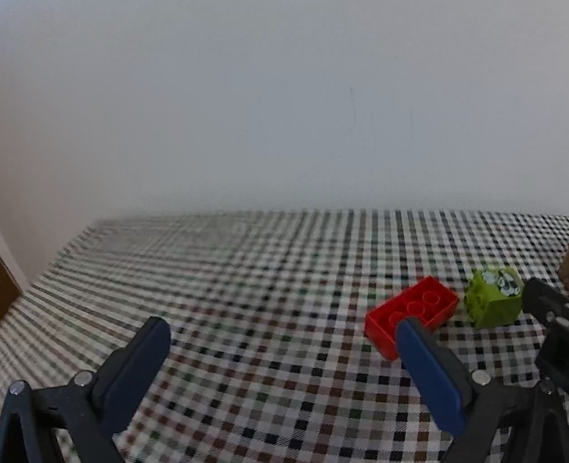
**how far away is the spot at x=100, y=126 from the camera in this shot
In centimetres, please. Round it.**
31 cm

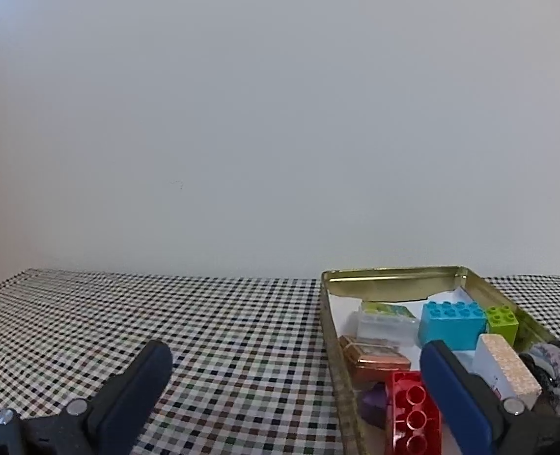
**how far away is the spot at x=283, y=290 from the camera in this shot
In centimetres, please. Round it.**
41 cm

